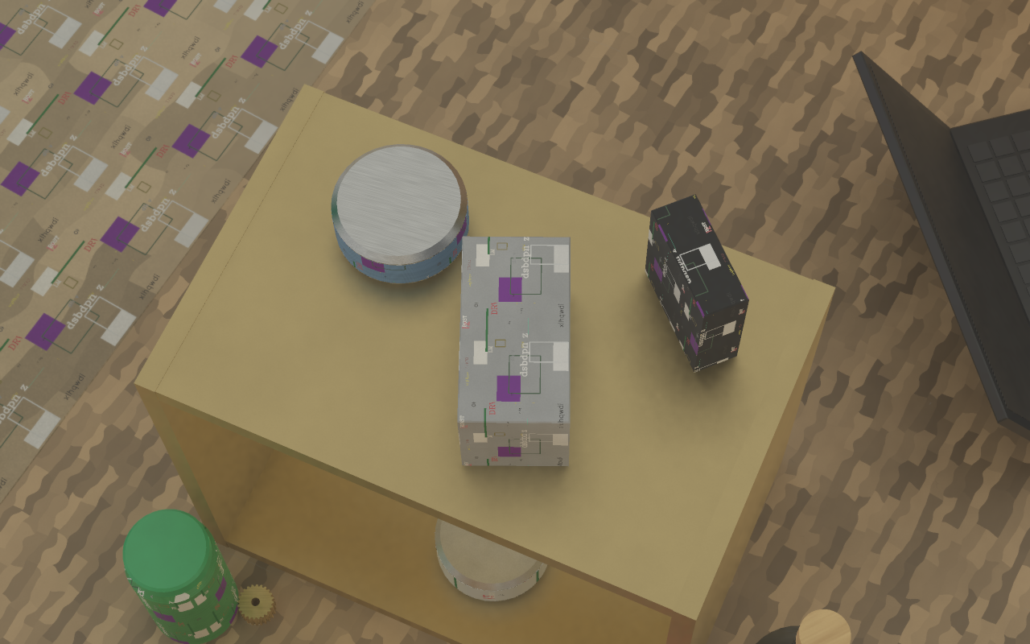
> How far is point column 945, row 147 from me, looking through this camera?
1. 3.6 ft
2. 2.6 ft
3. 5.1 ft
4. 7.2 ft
3
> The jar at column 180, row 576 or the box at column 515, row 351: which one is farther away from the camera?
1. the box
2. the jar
2
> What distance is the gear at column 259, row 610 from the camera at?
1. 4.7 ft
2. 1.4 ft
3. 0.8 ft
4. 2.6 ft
1
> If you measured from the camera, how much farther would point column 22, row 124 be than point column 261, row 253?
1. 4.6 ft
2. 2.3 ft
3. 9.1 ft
1
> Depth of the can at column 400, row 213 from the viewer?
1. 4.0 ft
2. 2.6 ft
1
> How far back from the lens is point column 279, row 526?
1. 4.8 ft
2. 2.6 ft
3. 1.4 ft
1
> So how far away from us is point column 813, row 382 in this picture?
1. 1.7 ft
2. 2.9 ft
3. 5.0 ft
3
